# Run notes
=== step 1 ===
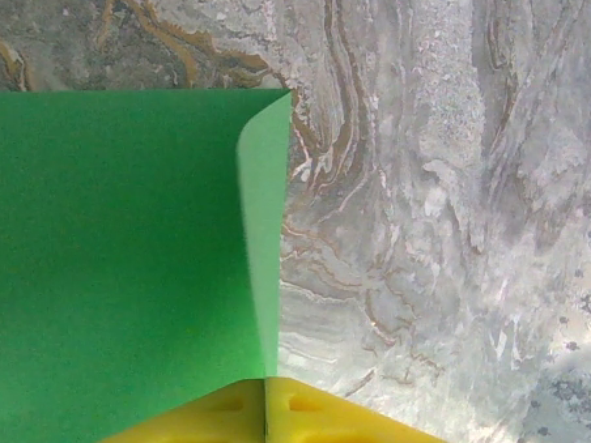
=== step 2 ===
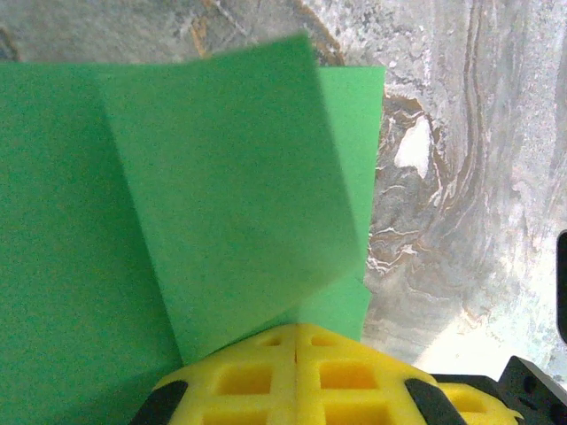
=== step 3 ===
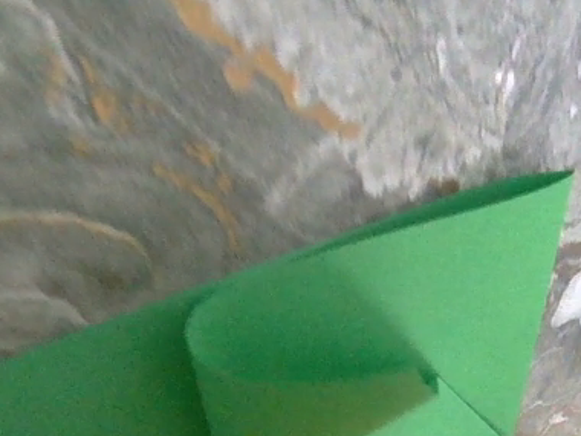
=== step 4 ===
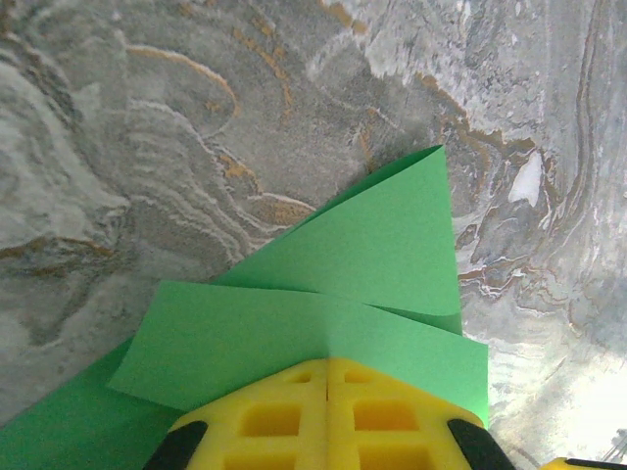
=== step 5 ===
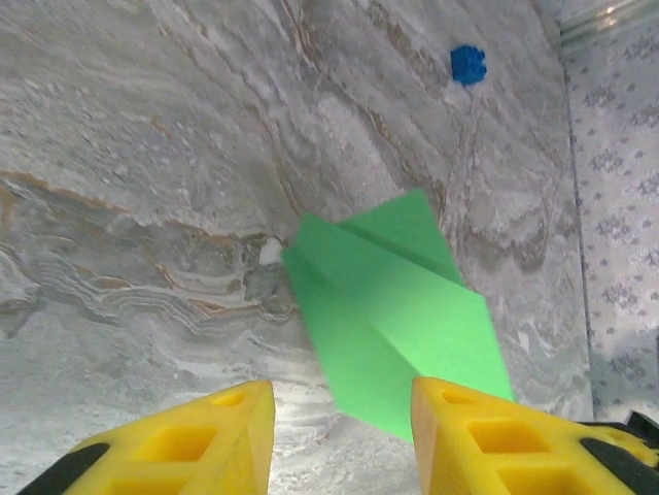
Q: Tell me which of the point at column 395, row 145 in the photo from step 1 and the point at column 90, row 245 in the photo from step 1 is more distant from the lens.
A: The point at column 395, row 145 in the photo from step 1 is the more distant one.
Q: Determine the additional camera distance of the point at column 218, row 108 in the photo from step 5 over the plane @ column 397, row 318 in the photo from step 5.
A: My estimate is 0.039 m.
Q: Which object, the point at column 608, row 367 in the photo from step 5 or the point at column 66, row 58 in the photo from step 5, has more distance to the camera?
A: The point at column 608, row 367 in the photo from step 5 is further away.
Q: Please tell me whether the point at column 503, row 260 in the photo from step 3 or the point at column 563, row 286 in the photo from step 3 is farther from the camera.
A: Farther: the point at column 563, row 286 in the photo from step 3
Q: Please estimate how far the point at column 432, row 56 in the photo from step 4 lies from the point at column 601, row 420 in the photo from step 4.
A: About 0.445 m.
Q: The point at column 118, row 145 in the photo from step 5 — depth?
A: Roughly 0.199 m from the viewpoint.
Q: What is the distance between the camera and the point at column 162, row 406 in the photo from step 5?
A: Its depth is about 0.202 m.
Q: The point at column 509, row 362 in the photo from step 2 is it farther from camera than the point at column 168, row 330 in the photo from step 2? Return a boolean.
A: True
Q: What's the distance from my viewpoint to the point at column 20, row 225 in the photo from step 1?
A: Maybe 0.094 m.
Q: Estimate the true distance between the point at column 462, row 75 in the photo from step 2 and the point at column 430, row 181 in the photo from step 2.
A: About 0.037 m, straight-line.
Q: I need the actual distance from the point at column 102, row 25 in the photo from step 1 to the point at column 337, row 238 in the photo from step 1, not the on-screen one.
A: Just about 0.116 m.
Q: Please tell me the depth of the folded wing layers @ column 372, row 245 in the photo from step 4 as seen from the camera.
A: It's 0.087 m away.
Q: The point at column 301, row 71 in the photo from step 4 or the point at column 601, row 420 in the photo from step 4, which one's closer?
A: It looks like the point at column 301, row 71 in the photo from step 4 is nearer.
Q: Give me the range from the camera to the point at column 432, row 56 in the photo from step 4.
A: The camera is 0.083 m from the point at column 432, row 56 in the photo from step 4.
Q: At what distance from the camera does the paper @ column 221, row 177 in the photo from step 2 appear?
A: The camera is 0.063 m from the paper @ column 221, row 177 in the photo from step 2.
